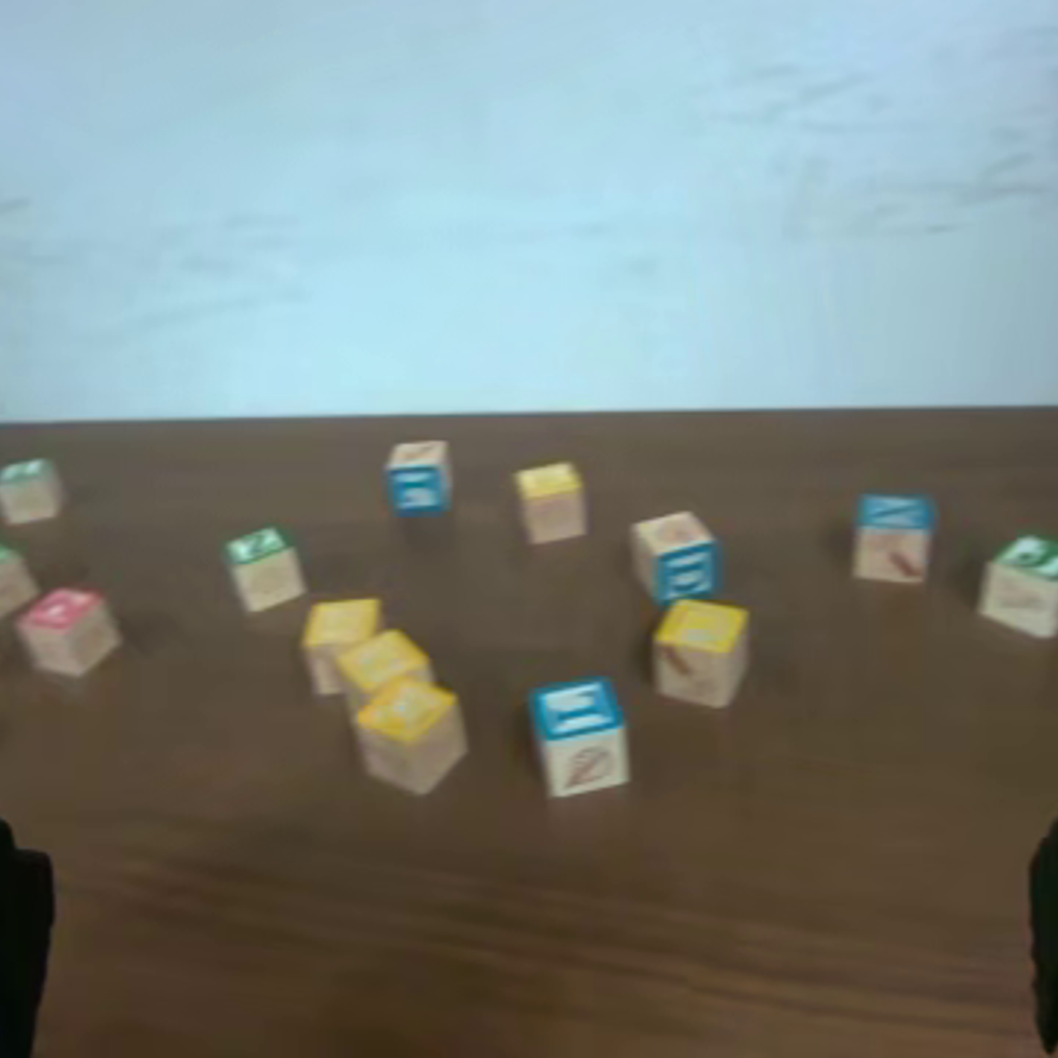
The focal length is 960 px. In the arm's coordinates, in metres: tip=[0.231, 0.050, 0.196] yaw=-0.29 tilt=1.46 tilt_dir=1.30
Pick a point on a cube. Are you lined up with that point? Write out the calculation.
Cube: pixel (1038, 577)
Spot straight below the gripper: below the image
Offset right in the image ≈ 0.212 m
Offset up in the image ≈ 0.281 m
Image right, in the arm's axes = (cos(yaw), sin(yaw)) = (cos(-0.29), sin(-0.29)) = (0.958, -0.286)
Image up, in the arm's axes = (-sin(yaw), cos(yaw)) = (0.286, 0.958)
Move = offset right * image right + offset up * image up = 0.212 * (0.958, -0.286) + 0.281 * (0.286, 0.958) = (0.283, 0.209) m
Target = tip + move = (0.231, 0.050) + (0.283, 0.209) = (0.514, 0.259) m
Distance to move = sqrt(0.283^2 + 0.209^2) = 0.352 m
Lined up (within 0.02 m)? 0.352 >= 0.02, so no
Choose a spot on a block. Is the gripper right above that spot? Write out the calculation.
Block: pixel (574, 706)
Spot straight below the gripper: below the image
Offset right in the image ≈ 0.006 m
Offset up in the image ≈ 0.218 m
Image right, in the arm's axes = (cos(yaw), sin(yaw)) = (cos(-0.29), sin(-0.29)) = (0.958, -0.286)
Image up, in the arm's axes = (-sin(yaw), cos(yaw)) = (0.286, 0.958)
Move = offset right * image right + offset up * image up = 0.006 * (0.958, -0.286) + 0.218 * (0.286, 0.958) = (0.068, 0.207) m
Target = tip + move = (0.231, 0.050) + (0.068, 0.207) = (0.299, 0.257) m
Distance to move = sqrt(0.068^2 + 0.207^2) = 0.218 m
Lined up (within 0.02 m)? 0.218 >= 0.02, so no
